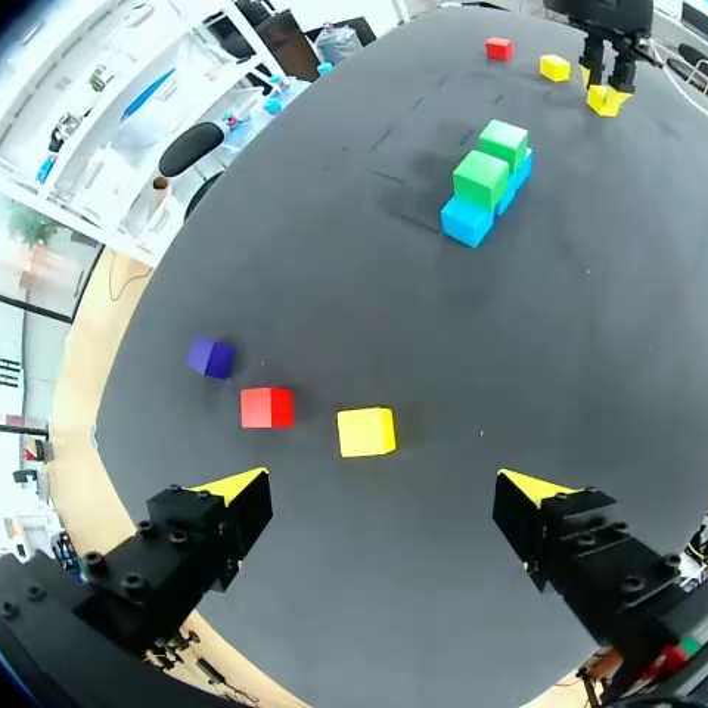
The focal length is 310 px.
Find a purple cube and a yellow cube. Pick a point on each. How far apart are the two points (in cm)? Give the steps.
Purple cube: at (208, 357), depth ≈ 24.2 cm
Yellow cube: at (368, 431), depth ≈ 19.3 cm
Difference in the image plane ≈ 15.0 cm
Depth difference = 24.2 − 19.3 = 4.9 cm
Distance = √(difference in the image plane² + depth difference²) = √(15.0² + 4.9²) = 15.8 cm
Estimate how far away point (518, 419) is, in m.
0.196
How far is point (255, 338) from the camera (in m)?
0.265
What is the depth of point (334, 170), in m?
0.278
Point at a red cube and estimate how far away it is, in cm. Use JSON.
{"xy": [269, 407], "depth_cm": 21.6}
